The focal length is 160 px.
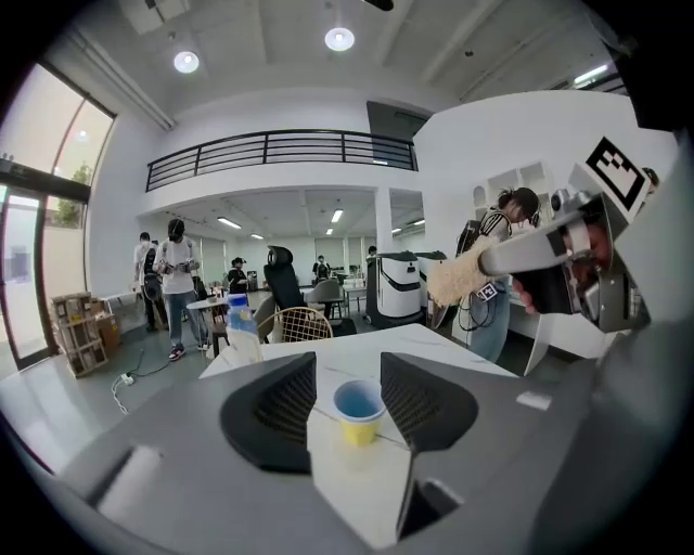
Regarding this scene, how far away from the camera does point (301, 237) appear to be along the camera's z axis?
5921 millimetres

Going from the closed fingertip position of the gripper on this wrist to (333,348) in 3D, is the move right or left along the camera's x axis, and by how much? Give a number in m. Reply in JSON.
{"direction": "left", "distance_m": 0.044}

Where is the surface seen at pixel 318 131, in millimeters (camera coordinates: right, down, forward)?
(-551, -2918, 2676)

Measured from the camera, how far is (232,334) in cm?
28.1

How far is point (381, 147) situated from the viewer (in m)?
2.969

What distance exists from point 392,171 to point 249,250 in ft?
17.940

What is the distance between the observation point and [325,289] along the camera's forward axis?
185.5cm

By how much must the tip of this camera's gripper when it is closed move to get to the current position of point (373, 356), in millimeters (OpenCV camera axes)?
(69, 170, 307)

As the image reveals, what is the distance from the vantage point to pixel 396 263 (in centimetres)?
202.6

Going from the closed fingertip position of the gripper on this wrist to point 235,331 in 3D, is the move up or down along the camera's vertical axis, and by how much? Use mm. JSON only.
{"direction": "down", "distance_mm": 60}

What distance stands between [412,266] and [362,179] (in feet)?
6.154

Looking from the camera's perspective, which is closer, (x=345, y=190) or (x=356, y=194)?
(x=345, y=190)

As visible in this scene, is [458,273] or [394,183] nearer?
[458,273]

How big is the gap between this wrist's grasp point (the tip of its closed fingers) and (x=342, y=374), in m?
0.295

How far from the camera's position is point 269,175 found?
96.97 inches

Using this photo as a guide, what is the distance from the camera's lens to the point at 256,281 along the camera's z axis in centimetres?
578.2

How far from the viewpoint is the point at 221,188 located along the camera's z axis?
2.320 metres

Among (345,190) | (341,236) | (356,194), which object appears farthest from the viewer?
(341,236)

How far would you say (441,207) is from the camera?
2412mm

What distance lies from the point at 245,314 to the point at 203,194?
3.469 m

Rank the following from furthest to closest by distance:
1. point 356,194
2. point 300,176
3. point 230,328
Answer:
point 356,194 > point 300,176 > point 230,328

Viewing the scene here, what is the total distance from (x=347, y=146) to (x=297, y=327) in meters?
3.491

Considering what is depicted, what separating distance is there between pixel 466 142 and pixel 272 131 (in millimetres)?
3466

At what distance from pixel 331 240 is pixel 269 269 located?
477.7cm

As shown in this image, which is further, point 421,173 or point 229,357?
point 421,173

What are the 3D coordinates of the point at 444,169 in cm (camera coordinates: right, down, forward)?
(164.6, -175.9, 220.9)

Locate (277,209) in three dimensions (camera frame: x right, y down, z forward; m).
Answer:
(-1.844, -1.759, 4.058)
